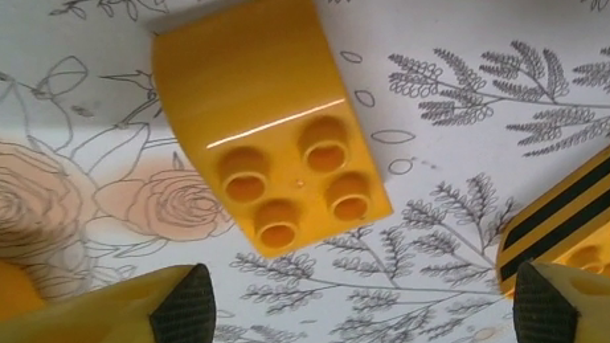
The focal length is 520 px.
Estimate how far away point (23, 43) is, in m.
0.094
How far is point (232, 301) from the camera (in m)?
0.155
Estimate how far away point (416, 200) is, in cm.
14.5
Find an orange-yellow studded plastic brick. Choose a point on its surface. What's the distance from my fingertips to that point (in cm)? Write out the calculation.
Where the fingertips would meet: at (363, 287), depth ≈ 9.4 cm
Orange-yellow studded plastic brick: at (257, 105), depth ≈ 9.2 cm
Ahead = object depth - fingertip depth = 9.2 - 9.4 = -0.2 cm
Right of the fingertips ≈ -1.9 cm
Down from the fingertips ≈ -3.3 cm
Total distance = √(ahead² + right² + down²) = √((-0.2)² + (-1.9)² + (-3.3)²) = 3.8 cm
